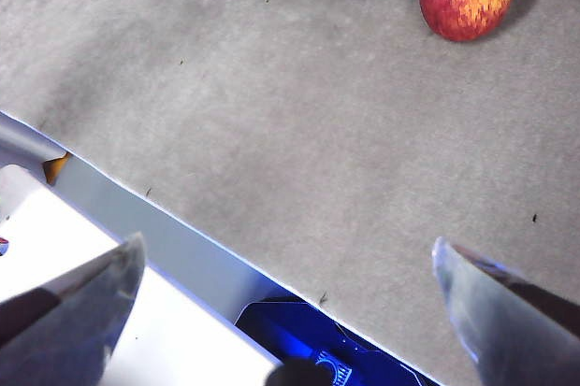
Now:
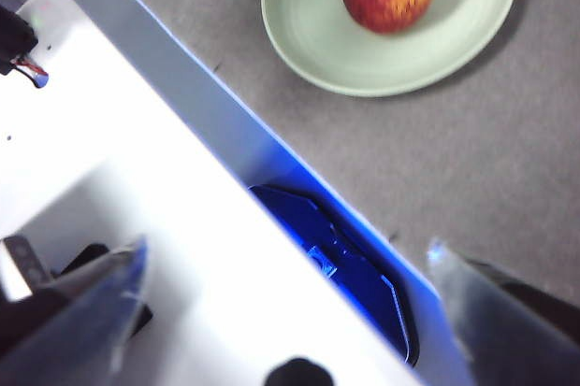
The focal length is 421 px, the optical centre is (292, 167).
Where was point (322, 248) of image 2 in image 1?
[331, 351]
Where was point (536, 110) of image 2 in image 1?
[410, 153]
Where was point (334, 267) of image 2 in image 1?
[348, 369]
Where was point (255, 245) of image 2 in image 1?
[203, 346]
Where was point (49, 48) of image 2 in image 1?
[7, 218]
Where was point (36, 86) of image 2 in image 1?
out of view
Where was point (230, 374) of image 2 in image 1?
out of view
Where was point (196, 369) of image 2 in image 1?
out of view
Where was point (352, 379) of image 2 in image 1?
out of view
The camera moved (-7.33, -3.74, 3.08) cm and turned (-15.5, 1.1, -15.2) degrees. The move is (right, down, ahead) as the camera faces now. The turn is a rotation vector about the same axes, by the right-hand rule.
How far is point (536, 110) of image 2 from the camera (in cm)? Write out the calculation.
In image 1: (410, 153)
Lens distortion: small
Without the rotation = (410, 153) rotated by (15.5, -1.1, 15.2) degrees = (420, 69)
Disparity in x = 420 - 536 = -116 px
Pixels from centre = 420 - 292 = 128 px
Depth = (focal length * move right - pixels from centre * move ahead) / disparity = (421 * (-7.33) - 128 * 3.08) / (-116) = (-3085.93 - 394.24) / (-116) = -3480.17 / (-116) = 30.0 cm
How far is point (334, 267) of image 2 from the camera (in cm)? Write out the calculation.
In image 1: (348, 369)
Lens distortion: small
Without the rotation = (348, 369) rotated by (15.5, -1.1, 15.2) degrees = (300, 249)
Disparity in x = 300 - 334 = -34 px
Pixels from centre = 300 - 292 = 8 px
Depth = (focal length * move right - pixels from centre * move ahead) / disparity = (421 * (-7.33) - 8 * 3.08) / (-34) = (-3085.93 - 24.64) / (-34) = -3110.57 / (-34) = 91.5 cm
